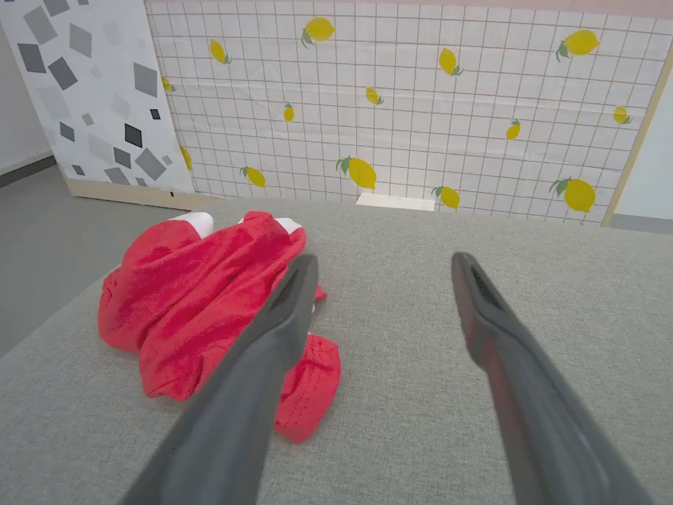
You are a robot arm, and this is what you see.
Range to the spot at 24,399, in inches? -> Somewhere near 10.2in.
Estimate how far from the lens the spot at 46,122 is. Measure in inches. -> The depth is 45.3in.
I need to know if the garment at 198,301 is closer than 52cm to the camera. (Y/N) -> Y
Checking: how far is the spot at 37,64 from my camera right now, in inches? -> About 40.6in from the camera.
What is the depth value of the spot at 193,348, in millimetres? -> It's 220mm away.
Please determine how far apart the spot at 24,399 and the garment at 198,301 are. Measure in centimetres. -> 15.2cm
